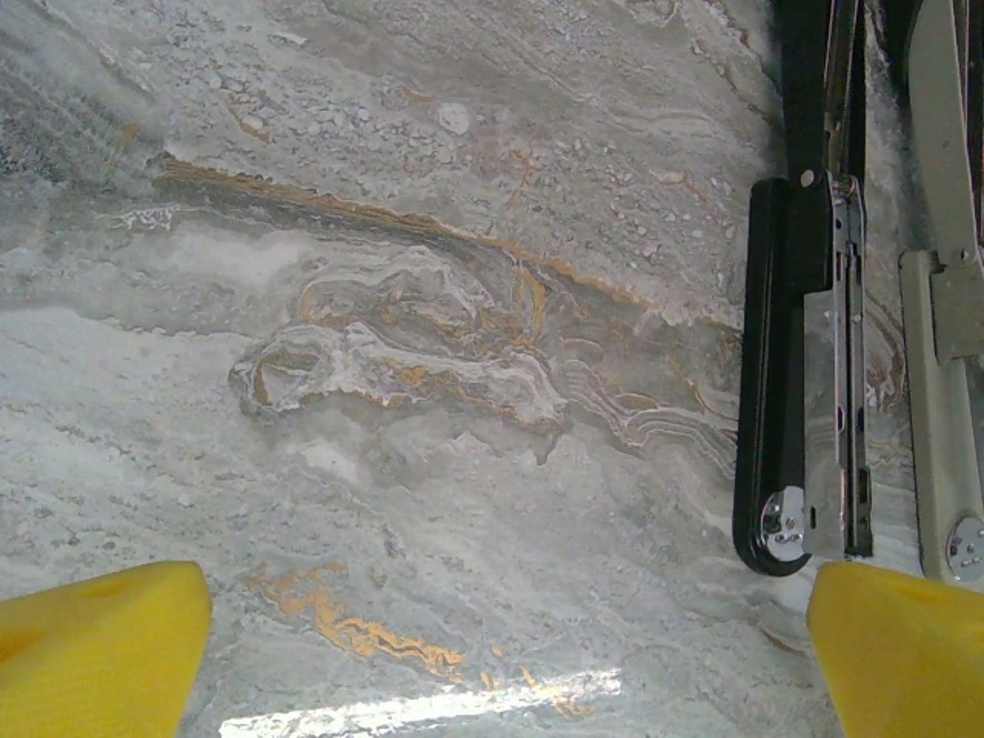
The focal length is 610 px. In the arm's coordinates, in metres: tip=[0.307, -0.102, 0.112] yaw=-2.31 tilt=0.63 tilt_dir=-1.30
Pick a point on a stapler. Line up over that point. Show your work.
Stapler: at (800, 385)
Where the gripper would land: (393, 506)
Offset right in the picture: about 0.149 m
Offset up in the picture: about 0.038 m
Picture right, in the arm's axes = (cos(yaw), sin(yaw)) = (cos(-2.31), sin(-2.31)) = (-0.674, -0.739)
Picture up, in the arm's axes = (-sin(yaw), cos(yaw)) = (0.739, -0.674)
Move = offset right * picture right + offset up * picture up = 0.149 * (-0.674, -0.739) + 0.038 * (0.739, -0.674) = (-0.072, -0.136) m
Goal = tip + move = (0.307, -0.102) + (-0.072, -0.136) = (0.235, -0.238) m
Distance to move = sqrt((-0.072)^2 + (-0.136)^2) = 0.154 m
Already lined up (within 0.02 m)? 0.154 >= 0.02, so no
